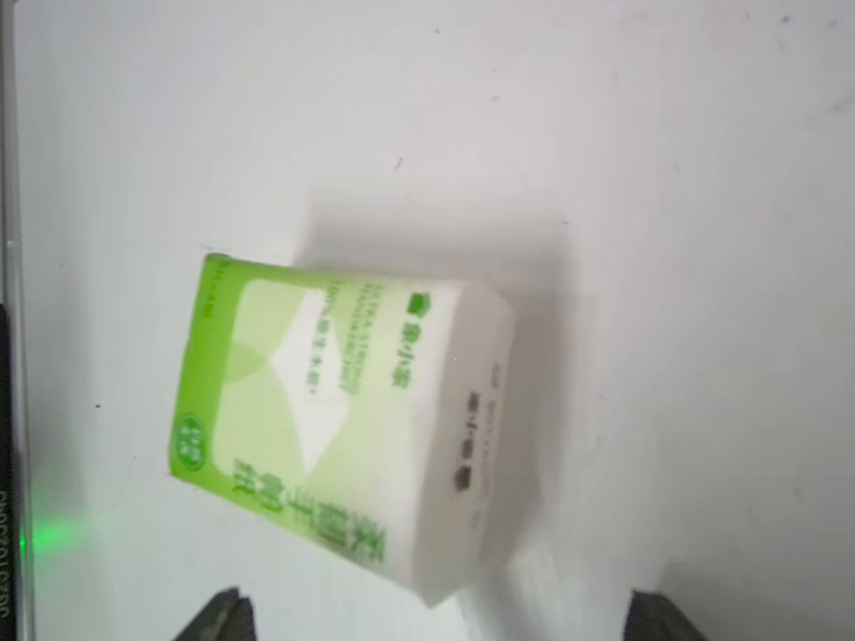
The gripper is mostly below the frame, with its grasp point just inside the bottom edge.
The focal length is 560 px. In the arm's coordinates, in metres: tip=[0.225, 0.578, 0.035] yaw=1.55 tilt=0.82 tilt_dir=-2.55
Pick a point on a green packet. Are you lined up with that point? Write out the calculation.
Green packet: at (343, 374)
Spot straight below the gripper: (485, 590)
Gap right in the image ≈ -0.017 m
Gap up in the image ≈ 0.041 m
Image right, in the arm's axes = (cos(yaw), sin(yaw)) = (cos(1.55), sin(1.55)) = (0.021, 1.000)
Image up, in the arm's axes = (-sin(yaw), cos(yaw)) = (-1.000, 0.021)
Move = gap right × image right + gap up × image up = -0.017 × (0.021, 1.000) + 0.041 × (-1.000, 0.021) = (-0.041, -0.016) m
Goal = tip + move = (0.225, 0.578) + (-0.041, -0.016) = (0.184, 0.562) m
Distance to move = √((-0.041)² + (-0.016)²) = 0.044 m
Lined up (within 0.02 m)? 0.044 ≥ 0.02, so no
